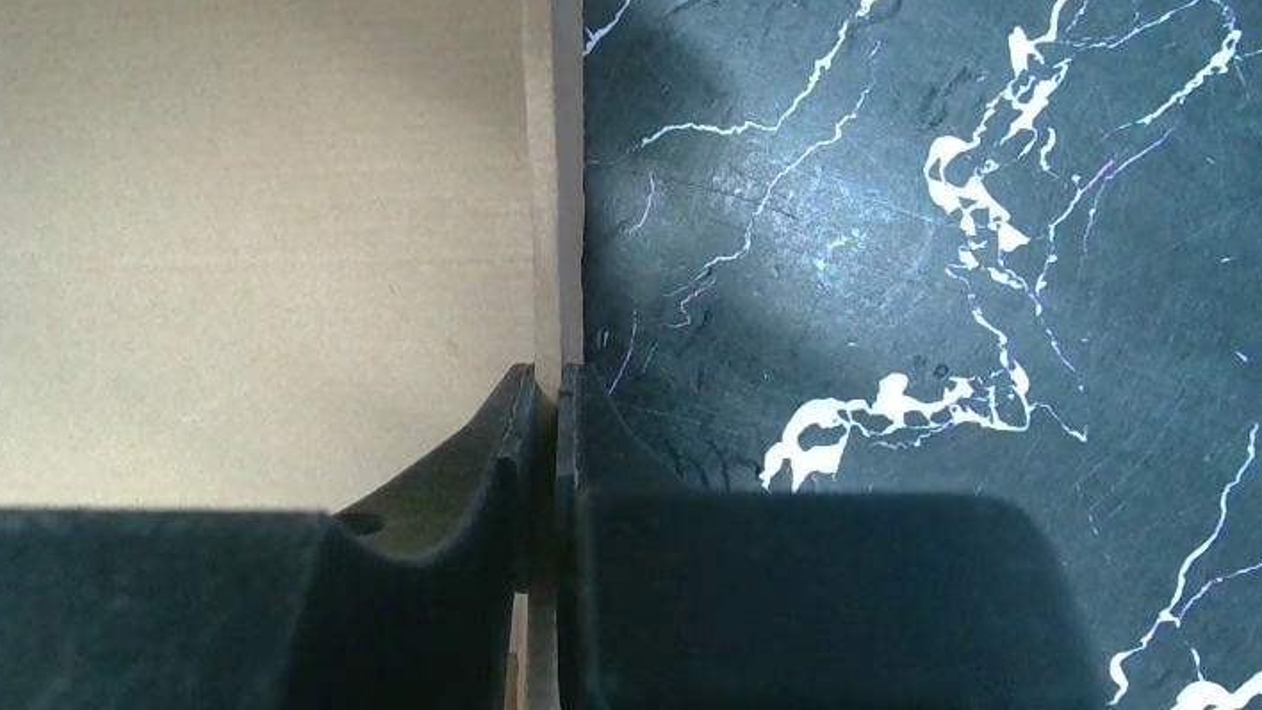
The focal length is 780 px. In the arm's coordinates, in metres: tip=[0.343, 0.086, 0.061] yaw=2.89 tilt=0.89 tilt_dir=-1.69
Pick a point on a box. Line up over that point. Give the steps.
Box: at (207, 90)
Spot straight below the gripper: (584, 361)
Gap right in the picture: about -0.099 m
Gap up in the picture: about 0.072 m
Picture right, in the arm's axes = (cos(yaw), sin(yaw)) = (cos(2.89), sin(2.89)) = (-0.969, 0.249)
Picture up, in the arm's axes = (-sin(yaw), cos(yaw)) = (-0.249, -0.969)
Move = gap right * picture right + gap up * picture up = -0.099 * (-0.969, 0.249) + 0.072 * (-0.249, -0.969) = (0.078, -0.094) m
Goal = tip + move = (0.343, 0.086) + (0.078, -0.094) = (0.421, -0.008) m
Distance to move = sqrt(0.078^2 + (-0.094)^2) = 0.122 m
Lined up to begin with (within 0.02 m)? 0.122 >= 0.02, so no
